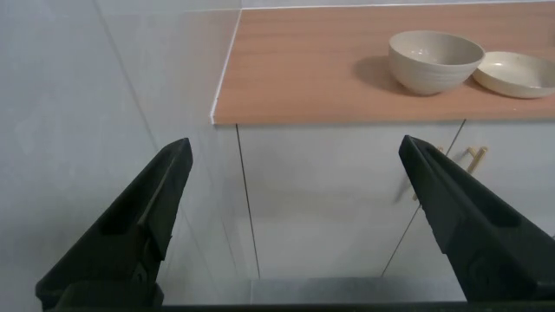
Operator: how far away is point (530, 212) from the camera in this shot
(Unit: mm)
Robot: about 624 mm
Operator: Depth-wise, point (349, 29) or point (482, 150): which comes first?
Robot: point (482, 150)
Operator: Okay, point (88, 254) versus point (538, 163): which one's closer to the camera?
Robot: point (88, 254)
Operator: How far is point (277, 295) from me, looking through this camera? (Unit: mm)
Robot: about 956 mm
Operator: Camera-to-point (327, 265) range? (Unit: mm)
Robot: about 885 mm
Operator: Distance from point (277, 295) to point (88, 254)? (Unit: mm)
Robot: about 986 mm
